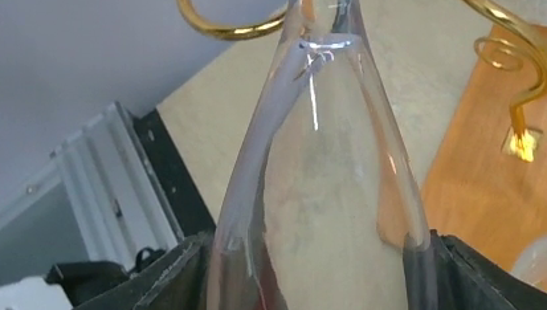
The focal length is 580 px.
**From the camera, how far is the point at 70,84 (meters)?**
About 0.619 m from the camera.

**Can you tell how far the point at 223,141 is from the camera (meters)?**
Roughly 0.584 m.

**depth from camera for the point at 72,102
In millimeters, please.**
The depth is 637 mm.

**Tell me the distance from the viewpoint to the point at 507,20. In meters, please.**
0.290 m, roughly.

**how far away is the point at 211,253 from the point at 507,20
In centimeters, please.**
About 22.9 cm.

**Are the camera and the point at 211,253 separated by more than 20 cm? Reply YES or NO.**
NO.

